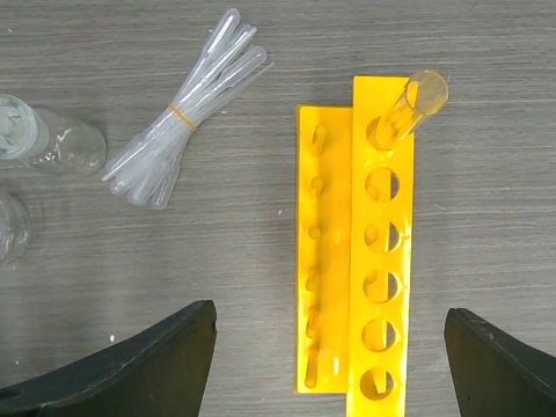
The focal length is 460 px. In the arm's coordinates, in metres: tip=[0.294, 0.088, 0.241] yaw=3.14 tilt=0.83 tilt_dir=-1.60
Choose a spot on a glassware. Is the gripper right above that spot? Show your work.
Glassware: pixel (50, 141)
Where the gripper would land: (325, 274)
Gap right in the picture ~ -0.180 m
Gap up in the picture ~ 0.090 m
Picture right, in the arm's axes = (cos(yaw), sin(yaw)) = (cos(3.14), sin(3.14)) = (-1.000, 0.002)
Picture up, in the arm's axes = (-sin(yaw), cos(yaw)) = (-0.002, -1.000)
Move = gap right * picture right + gap up * picture up = -0.180 * (-1.000, 0.002) + 0.090 * (-0.002, -1.000) = (0.180, -0.090) m
New position = tip + move = (0.294, 0.088) + (0.180, -0.090) = (0.474, -0.002) m
Distance to move = sqrt(0.180**2 + (-0.090)**2) = 0.201 m
Lined up (within 0.02 m)? 0.201 >= 0.02, so no
